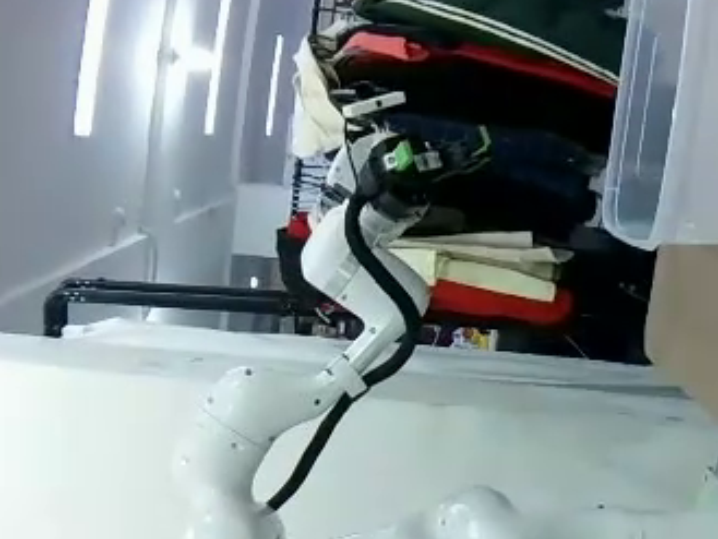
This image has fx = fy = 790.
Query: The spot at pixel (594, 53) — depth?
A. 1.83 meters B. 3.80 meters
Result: A.
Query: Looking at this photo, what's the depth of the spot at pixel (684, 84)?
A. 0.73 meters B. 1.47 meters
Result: A.
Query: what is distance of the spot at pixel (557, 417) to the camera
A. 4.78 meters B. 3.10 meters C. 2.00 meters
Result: C.
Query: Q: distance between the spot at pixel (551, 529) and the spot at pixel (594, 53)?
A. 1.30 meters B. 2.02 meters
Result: A.
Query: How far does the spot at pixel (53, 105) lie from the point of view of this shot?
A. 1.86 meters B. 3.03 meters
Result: B.
